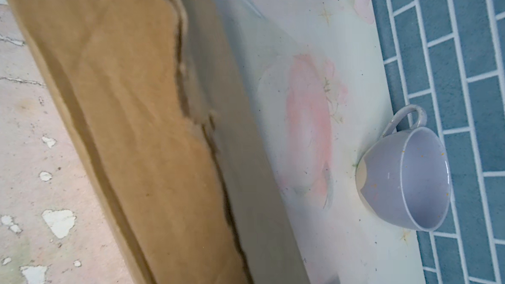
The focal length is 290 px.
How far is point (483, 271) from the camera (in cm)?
43.6
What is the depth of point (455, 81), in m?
0.42
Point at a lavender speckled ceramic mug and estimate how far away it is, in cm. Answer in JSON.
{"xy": [400, 182], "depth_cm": 31.9}
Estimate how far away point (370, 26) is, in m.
0.45
